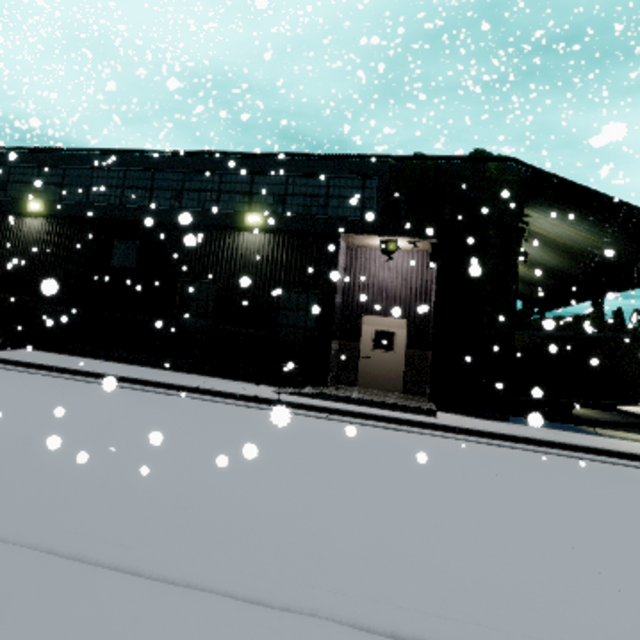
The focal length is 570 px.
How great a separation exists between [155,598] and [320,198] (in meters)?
16.8

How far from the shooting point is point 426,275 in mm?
20680

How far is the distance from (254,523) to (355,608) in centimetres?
245

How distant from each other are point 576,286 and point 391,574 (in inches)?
1076

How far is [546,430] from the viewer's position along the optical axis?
57.2ft

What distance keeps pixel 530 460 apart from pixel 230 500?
837 centimetres

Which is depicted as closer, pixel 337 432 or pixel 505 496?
pixel 505 496

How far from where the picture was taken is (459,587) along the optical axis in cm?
557

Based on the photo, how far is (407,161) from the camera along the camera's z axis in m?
18.9

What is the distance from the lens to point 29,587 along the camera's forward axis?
3.45 m

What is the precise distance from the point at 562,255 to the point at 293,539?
23.0m

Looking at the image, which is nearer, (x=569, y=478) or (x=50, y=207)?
(x=569, y=478)

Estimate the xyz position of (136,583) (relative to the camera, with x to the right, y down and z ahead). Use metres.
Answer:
(-1.19, 1.64, 3.77)

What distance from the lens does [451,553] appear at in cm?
643

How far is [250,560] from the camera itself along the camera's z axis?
5256 millimetres

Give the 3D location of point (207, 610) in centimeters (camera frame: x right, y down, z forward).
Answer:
(-70, 169, 364)

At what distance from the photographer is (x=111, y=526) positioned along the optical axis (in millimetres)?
5383

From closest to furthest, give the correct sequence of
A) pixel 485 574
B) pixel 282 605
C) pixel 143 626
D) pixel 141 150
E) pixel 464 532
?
1. pixel 143 626
2. pixel 282 605
3. pixel 485 574
4. pixel 464 532
5. pixel 141 150

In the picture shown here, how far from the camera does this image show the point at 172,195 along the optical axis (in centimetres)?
2008

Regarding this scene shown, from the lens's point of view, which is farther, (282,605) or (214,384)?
(214,384)

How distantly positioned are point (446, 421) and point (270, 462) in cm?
795

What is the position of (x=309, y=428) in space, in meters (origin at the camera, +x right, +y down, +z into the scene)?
(-0.34, 2.28, 13.18)

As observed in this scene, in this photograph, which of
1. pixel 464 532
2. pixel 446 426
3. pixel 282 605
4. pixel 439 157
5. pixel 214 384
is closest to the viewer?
pixel 282 605
